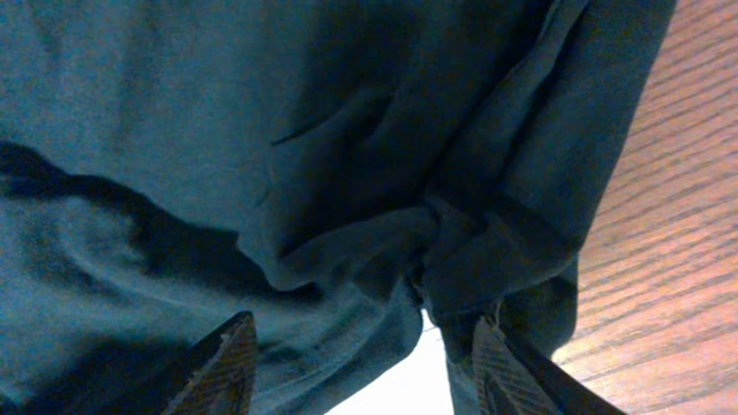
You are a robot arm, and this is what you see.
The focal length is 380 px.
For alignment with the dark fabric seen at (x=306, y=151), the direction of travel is left.
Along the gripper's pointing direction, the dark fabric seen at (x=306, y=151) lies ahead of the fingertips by 2.2 inches.
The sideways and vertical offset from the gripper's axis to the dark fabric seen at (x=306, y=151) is 0.8 inches left and 1.3 inches up.
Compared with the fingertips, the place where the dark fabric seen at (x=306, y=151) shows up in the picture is higher.
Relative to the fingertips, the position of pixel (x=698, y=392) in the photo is lower.
